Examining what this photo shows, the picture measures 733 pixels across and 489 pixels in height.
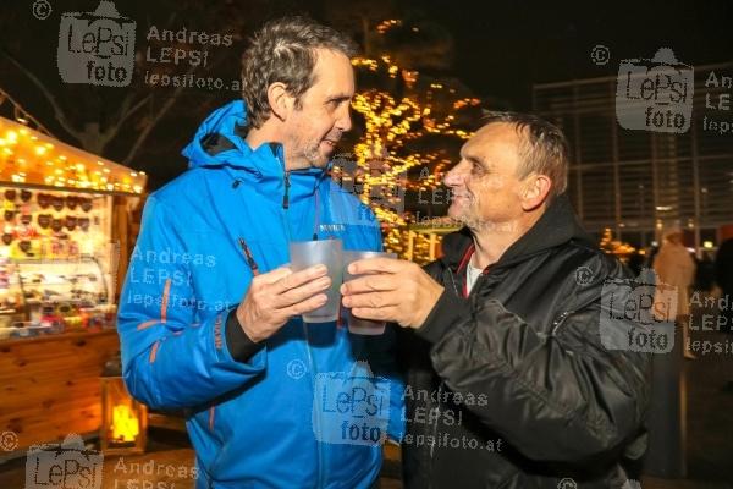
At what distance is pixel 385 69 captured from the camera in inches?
409

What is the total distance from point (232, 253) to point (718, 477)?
17.1 ft

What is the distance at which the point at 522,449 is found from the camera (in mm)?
1658

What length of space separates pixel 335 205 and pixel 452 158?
28.7 ft

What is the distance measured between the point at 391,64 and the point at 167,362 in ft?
30.3

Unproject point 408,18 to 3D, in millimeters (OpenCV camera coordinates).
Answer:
(693, -3703, 10117)

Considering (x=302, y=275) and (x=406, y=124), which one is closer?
(x=302, y=275)

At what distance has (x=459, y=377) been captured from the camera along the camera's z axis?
5.14 ft

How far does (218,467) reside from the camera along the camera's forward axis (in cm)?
192

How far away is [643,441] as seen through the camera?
6.39ft

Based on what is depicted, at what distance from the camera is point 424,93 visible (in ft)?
34.7

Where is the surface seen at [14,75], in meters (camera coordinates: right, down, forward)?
(-7.14, -3.43, 12.47)

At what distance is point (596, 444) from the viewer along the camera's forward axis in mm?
1587

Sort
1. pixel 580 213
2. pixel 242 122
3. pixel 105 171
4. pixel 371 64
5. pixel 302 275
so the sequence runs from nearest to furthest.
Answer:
1. pixel 302 275
2. pixel 242 122
3. pixel 105 171
4. pixel 371 64
5. pixel 580 213

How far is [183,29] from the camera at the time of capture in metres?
11.0

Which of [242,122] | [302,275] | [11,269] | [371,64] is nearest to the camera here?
[302,275]

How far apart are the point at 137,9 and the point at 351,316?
1142 cm

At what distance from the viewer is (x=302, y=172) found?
7.00 feet

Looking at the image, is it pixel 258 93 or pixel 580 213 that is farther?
pixel 580 213

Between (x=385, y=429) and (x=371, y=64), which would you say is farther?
(x=371, y=64)

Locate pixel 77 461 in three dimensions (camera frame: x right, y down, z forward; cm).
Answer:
(-276, 207, 588)

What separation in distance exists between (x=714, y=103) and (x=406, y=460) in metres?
20.3

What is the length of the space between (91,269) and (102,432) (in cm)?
175
